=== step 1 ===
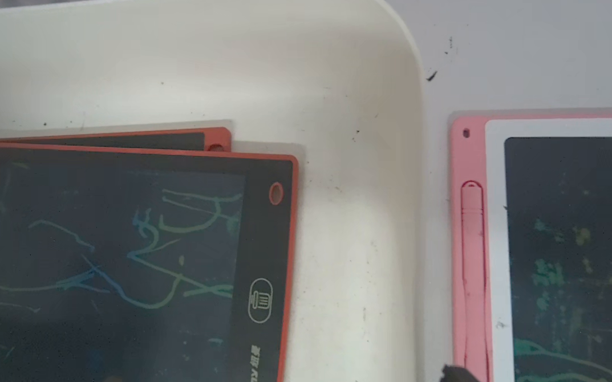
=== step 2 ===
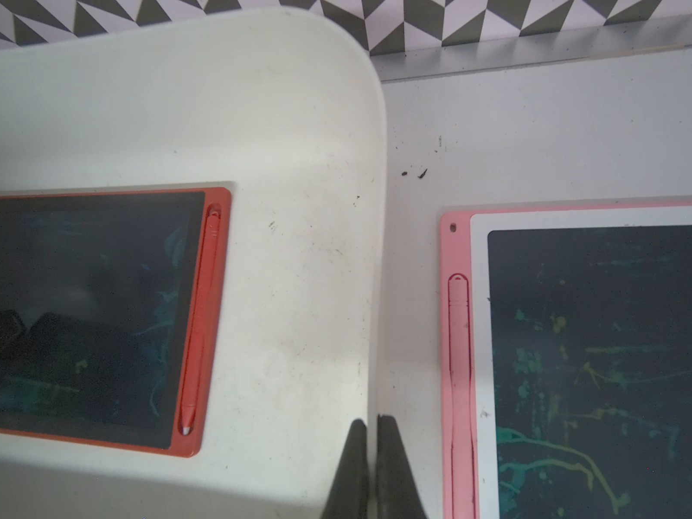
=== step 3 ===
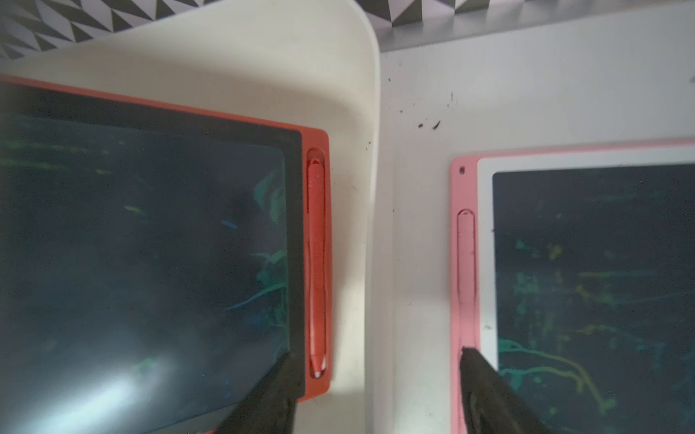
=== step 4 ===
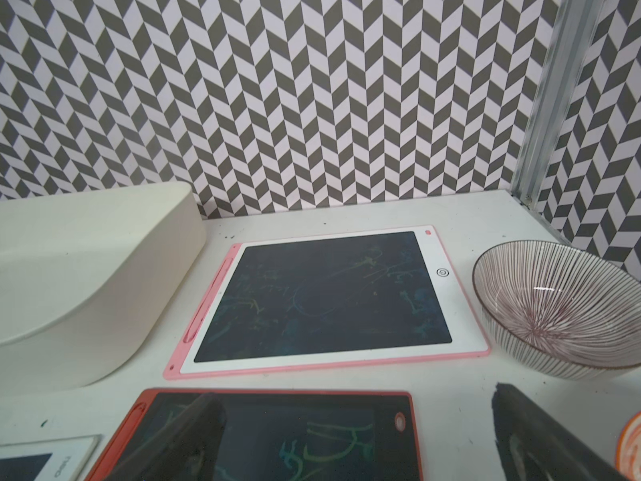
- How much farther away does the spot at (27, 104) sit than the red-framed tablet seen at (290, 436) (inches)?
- 9.1 in
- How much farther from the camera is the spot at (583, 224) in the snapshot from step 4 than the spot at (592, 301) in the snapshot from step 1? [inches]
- 6.1 in
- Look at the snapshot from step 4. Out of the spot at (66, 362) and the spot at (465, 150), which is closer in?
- the spot at (66, 362)
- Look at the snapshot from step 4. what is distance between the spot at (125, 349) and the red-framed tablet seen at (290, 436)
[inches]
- 6.5 in
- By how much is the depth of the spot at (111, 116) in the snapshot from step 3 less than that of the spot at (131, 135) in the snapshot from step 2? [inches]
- 1.7 in
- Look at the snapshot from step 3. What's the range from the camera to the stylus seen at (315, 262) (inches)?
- 6.0 in
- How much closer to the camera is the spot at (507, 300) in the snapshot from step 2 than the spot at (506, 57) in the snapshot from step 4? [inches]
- 8.5 in
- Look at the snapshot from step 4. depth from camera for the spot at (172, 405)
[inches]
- 8.6 in
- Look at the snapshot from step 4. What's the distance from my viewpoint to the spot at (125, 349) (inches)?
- 9.6 in
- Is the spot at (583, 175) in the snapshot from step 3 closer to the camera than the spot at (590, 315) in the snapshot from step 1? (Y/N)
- Y
